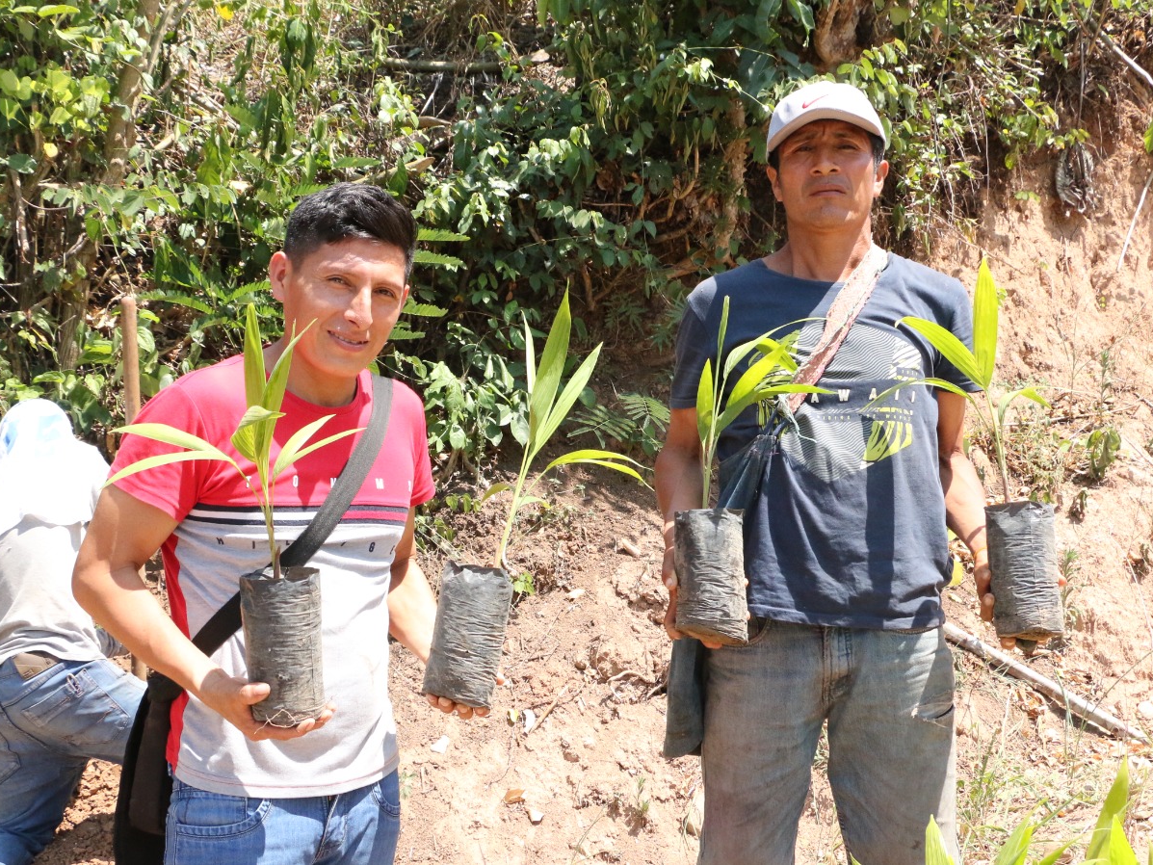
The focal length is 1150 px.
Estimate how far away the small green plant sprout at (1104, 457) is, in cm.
489.5
